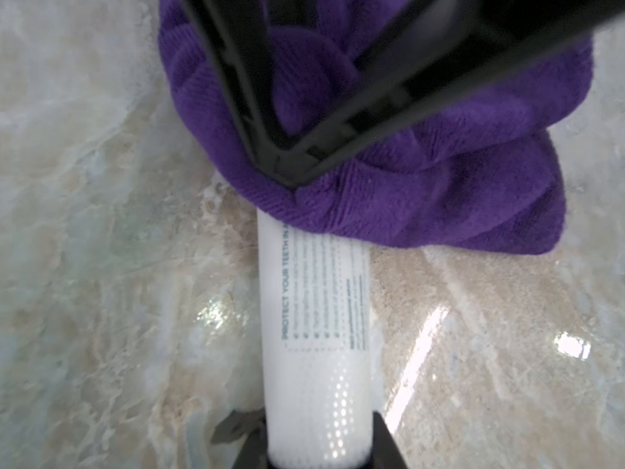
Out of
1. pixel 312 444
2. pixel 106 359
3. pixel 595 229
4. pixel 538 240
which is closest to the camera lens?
pixel 312 444

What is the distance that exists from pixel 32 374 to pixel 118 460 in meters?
0.03

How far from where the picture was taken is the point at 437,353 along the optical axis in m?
0.11

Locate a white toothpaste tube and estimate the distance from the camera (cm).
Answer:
[317,350], 7.8 cm

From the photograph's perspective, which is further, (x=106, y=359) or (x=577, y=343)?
(x=577, y=343)

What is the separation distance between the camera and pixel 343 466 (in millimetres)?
70

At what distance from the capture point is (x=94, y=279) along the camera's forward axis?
0.10 metres

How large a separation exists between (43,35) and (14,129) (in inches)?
1.45

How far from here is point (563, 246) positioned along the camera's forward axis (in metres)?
0.13

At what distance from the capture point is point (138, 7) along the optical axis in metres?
0.13

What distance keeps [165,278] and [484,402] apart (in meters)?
0.12

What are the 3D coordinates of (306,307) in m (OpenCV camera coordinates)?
(-0.001, 0.018, 0.082)

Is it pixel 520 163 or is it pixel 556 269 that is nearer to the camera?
pixel 520 163

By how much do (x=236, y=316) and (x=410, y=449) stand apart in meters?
0.07

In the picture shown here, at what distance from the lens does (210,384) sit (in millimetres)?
98

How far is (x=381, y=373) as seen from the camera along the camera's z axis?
10.7cm

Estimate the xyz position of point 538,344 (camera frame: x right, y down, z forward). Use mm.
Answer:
(88, 40, 119)

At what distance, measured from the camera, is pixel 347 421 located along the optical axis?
0.07 metres

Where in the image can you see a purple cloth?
[412,179]
